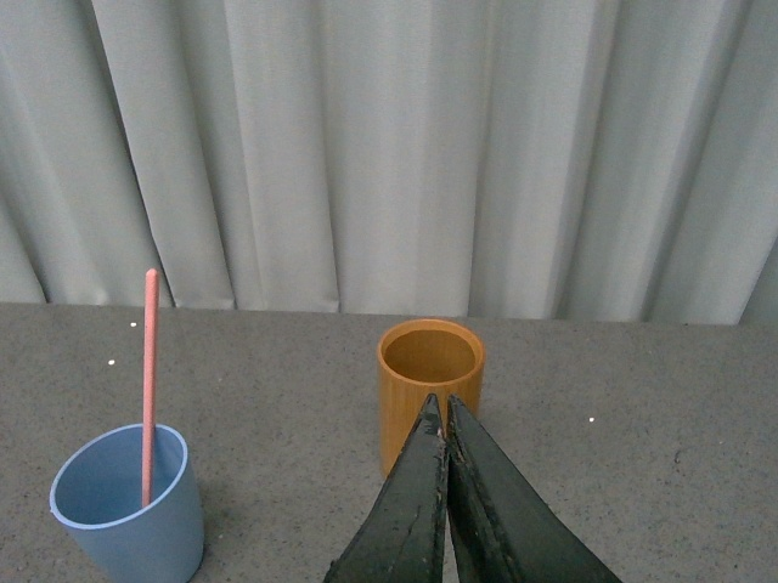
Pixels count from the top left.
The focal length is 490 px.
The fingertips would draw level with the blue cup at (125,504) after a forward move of 14.0 centimetres.
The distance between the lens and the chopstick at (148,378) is 27.9 centimetres.
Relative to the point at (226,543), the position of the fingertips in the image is higher.
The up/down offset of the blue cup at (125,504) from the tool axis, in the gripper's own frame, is 22.2 centimetres down.
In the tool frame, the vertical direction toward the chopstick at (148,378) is down.
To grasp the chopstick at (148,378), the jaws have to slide left.
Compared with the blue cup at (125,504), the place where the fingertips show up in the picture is higher.
